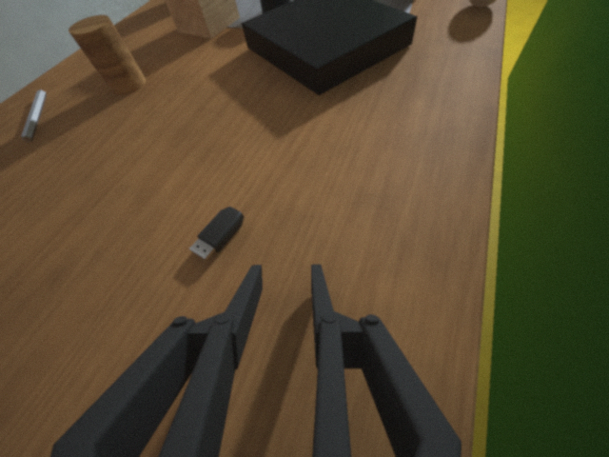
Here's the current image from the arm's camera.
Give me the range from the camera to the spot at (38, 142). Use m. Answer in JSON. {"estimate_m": 0.271}
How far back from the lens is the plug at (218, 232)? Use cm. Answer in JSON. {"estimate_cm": 18.0}
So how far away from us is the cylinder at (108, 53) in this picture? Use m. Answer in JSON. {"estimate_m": 0.269}
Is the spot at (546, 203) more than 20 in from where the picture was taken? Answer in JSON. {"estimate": true}
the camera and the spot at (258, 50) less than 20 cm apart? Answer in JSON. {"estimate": false}
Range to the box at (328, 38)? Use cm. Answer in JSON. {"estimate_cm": 26.5}
